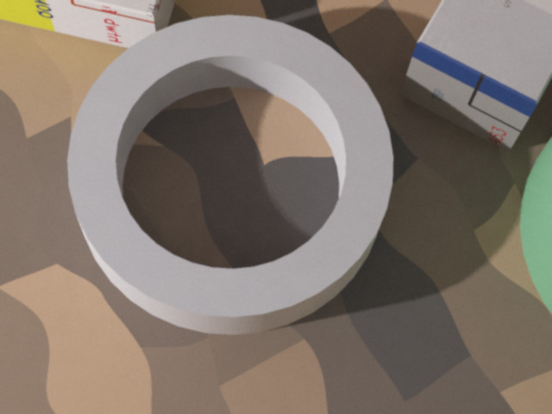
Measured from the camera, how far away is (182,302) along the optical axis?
1.154 feet

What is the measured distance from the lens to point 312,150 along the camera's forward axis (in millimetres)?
397

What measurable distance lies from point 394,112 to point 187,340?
0.111 meters

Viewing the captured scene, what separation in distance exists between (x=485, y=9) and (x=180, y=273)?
0.134m

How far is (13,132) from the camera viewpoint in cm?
39.5

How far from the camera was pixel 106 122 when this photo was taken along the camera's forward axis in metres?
0.372

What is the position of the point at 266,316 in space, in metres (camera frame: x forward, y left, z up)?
(0.356, 0.003, -0.035)

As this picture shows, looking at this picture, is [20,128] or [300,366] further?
[20,128]

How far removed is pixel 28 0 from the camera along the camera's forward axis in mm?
391

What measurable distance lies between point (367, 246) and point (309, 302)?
2.6cm

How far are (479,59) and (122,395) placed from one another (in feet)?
0.526

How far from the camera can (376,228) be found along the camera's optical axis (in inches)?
14.27

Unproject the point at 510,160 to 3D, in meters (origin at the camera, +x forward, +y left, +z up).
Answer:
(0.398, -0.083, 0.016)

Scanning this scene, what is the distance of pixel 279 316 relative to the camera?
0.360 m

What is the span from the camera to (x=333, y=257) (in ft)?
1.176

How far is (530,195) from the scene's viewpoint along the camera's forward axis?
1.243ft

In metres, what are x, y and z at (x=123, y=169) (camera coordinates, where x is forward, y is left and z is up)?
(0.390, 0.053, 0.013)

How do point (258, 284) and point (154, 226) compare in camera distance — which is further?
point (154, 226)

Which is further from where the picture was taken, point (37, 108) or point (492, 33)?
point (37, 108)

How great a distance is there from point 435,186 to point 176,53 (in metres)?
0.102

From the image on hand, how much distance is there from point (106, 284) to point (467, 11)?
0.151 meters
